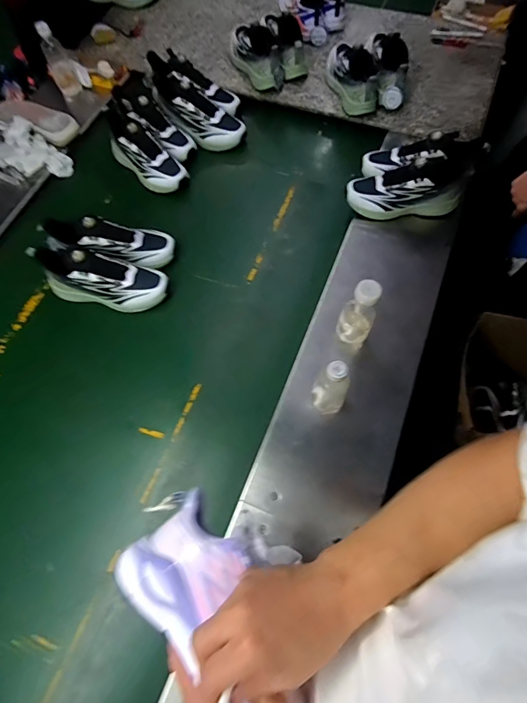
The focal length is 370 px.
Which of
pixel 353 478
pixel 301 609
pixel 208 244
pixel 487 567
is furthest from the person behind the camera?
pixel 208 244

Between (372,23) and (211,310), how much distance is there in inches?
41.40

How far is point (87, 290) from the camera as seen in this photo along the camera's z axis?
820 millimetres

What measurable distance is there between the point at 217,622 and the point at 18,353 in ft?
2.521

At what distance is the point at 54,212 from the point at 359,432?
3.131 feet

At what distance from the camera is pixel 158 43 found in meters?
1.172

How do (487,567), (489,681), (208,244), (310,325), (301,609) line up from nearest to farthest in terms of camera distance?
(489,681)
(487,567)
(301,609)
(310,325)
(208,244)

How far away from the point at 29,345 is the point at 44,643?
0.571 m

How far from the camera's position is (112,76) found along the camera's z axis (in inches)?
44.03

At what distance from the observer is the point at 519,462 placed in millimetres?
309

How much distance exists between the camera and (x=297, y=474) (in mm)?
697

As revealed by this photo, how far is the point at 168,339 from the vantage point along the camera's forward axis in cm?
84.4

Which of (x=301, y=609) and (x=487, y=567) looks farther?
(x=301, y=609)

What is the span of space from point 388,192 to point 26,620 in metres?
1.100

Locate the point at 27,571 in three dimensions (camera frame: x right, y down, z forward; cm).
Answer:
(-43.3, 40.3, 68.8)

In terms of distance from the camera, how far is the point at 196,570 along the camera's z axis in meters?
0.368

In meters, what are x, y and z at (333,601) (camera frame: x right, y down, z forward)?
(0.054, 0.195, 0.294)

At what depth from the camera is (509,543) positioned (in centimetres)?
24.8

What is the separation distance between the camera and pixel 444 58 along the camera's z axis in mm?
1060

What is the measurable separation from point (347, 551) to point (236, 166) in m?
0.982

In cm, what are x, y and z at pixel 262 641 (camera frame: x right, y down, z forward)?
(-0.1, 20.8, 26.9)

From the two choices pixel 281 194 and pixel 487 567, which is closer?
pixel 487 567

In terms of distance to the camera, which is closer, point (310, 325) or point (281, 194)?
point (310, 325)
